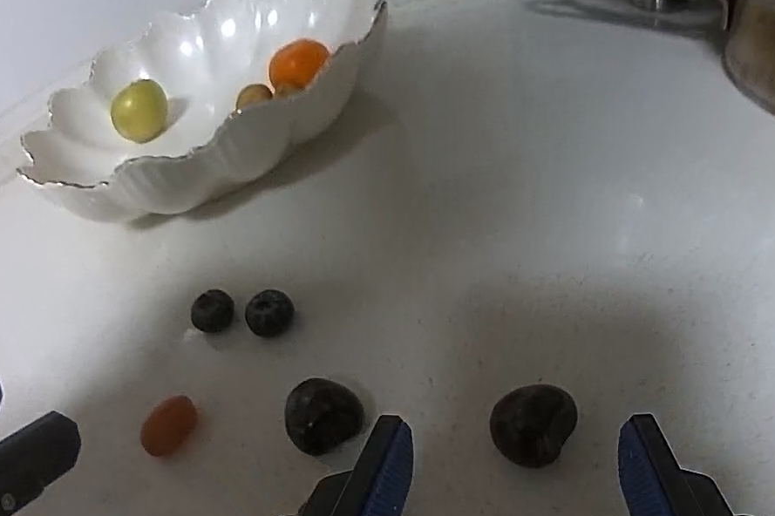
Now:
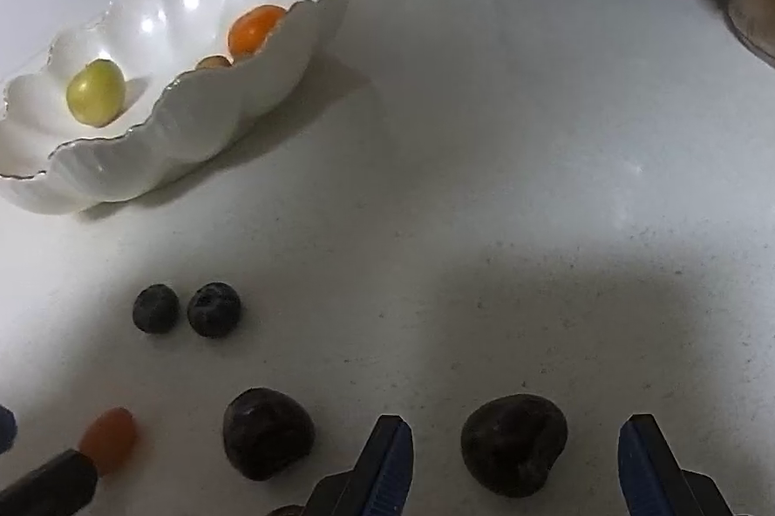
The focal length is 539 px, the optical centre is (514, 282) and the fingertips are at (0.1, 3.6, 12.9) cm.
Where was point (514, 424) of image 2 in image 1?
[534, 408]
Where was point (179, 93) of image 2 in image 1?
[240, 122]
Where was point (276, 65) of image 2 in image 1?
[323, 100]
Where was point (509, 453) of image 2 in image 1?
[530, 433]
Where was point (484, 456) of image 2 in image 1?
[510, 435]
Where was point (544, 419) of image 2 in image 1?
[559, 404]
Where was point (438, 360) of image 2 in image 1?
[466, 358]
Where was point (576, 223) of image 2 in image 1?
[585, 246]
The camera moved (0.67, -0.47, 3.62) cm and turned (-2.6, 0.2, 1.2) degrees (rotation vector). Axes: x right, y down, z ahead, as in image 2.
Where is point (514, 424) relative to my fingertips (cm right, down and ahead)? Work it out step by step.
In image 1: (534, 408)
Lens distortion: small
Without the rotation = (534, 408) rotated by (2.6, -0.2, -1.2) degrees = (534, 382)
Disparity in y = 382 - 424 = -42 px
Pixels from centre = 382 - 282 = 100 px
Depth = (focal length × move down - pixels from centre × move ahead) / disparity = (539 × (-0.47) - 100 × 3.62) / (-42) = (-253.33 - 362) / (-42) = -615.33 / (-42) = 14.7 cm
Right of the camera ≈ 0.0 cm
Down from the camera ≈ 4.0 cm
From the fingertips = (right, down, depth) - fingertips = (0.0, 4.0, 14.7) - (0.1, 3.6, 12.9) = (-0.1, 0.4, 1.8) cm
Is that point where the fingertips would close? no
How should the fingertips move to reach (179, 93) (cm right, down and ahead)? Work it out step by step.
In image 1: (240, 122)
Lens distortion: too large to triangulate
Estimated depth ≈ 18.0 cm
Right of the camera ≈ -13.8 cm
Down from the camera ≈ -7.8 cm
From the fingertips = (right, down, depth) - fingertips = (-13.8, -7.8, 18.0) - (0.1, 3.6, 12.9) = (-13.9, -11.4, 5.1) cm
Is that point where the fingertips would close? no
